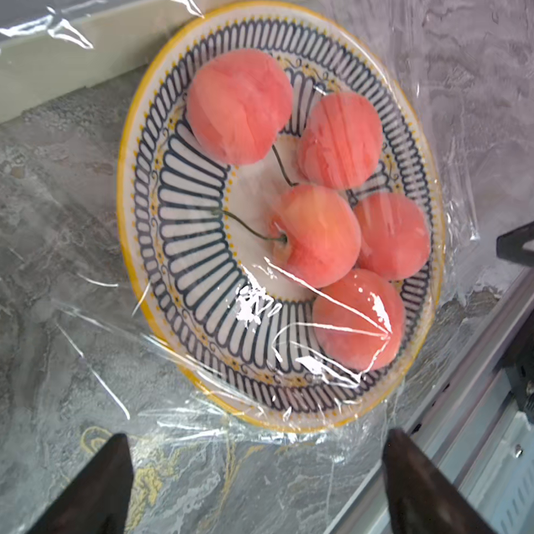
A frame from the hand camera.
Relative to the gripper, the plate at (192, 266) is on the left.
The plastic wrap at (54, 285) reaches the plate at (192, 266) after moving, by the camera's directions, 5.6 centimeters to the right, 0.6 centimeters up and 2.3 centimeters forward.
